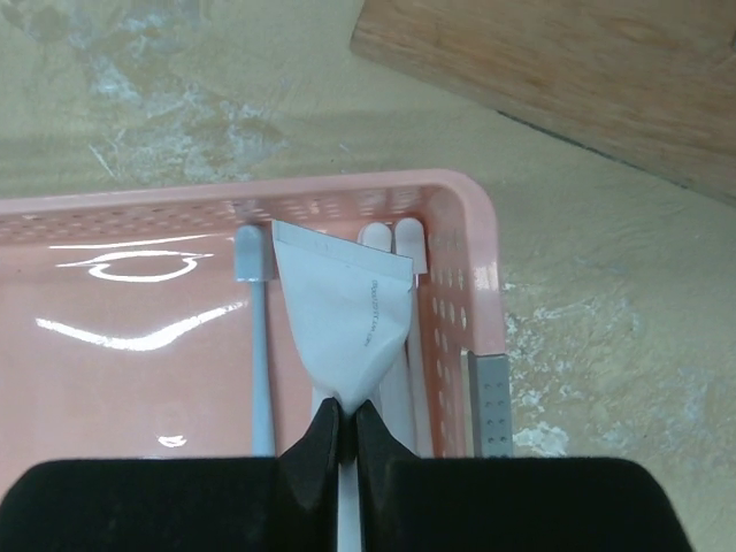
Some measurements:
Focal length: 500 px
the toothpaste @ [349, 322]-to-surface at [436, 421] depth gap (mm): 111
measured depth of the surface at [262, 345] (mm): 247
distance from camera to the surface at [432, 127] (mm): 252
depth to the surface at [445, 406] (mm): 226
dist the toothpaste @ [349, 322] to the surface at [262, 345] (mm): 124
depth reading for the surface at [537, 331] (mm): 256
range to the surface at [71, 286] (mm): 250
